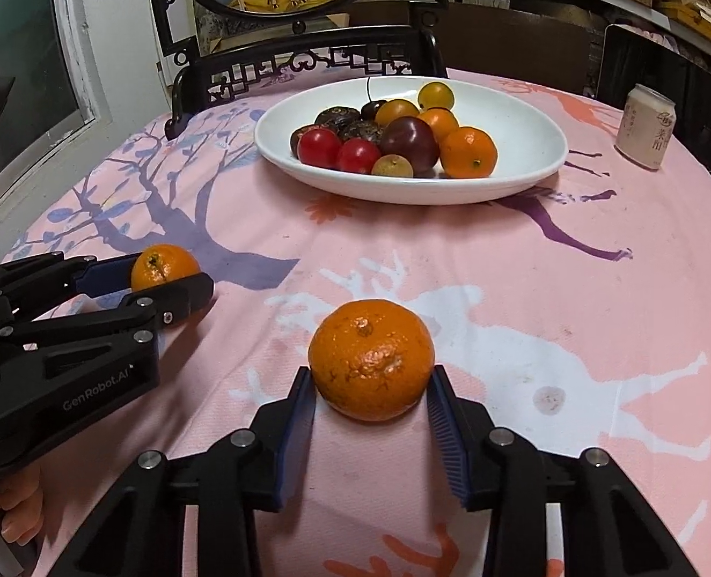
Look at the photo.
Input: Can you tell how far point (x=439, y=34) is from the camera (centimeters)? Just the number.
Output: 83.1
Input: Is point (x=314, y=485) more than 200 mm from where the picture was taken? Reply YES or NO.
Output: NO
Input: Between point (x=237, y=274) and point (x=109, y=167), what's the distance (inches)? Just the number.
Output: 14.3
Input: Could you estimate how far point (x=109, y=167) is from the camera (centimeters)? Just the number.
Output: 34.3
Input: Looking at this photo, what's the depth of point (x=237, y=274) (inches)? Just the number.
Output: 7.0
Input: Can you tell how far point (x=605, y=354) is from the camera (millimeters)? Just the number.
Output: 122
